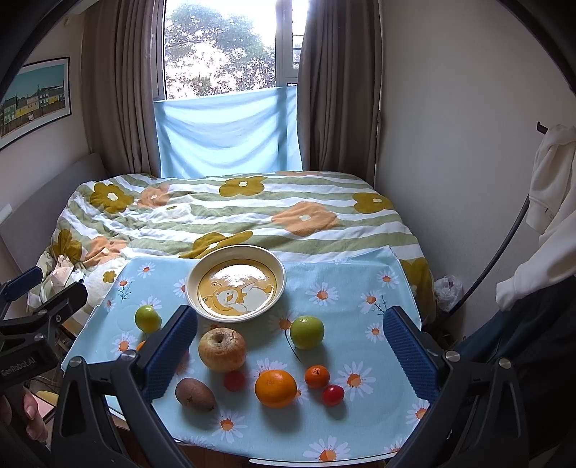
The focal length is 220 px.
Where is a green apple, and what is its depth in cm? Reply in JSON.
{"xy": [306, 330], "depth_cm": 31.0}
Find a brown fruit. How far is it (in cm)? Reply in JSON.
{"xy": [193, 394], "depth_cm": 23.2}
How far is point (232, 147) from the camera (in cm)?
149.0
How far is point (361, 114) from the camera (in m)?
1.250
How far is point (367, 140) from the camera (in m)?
1.342
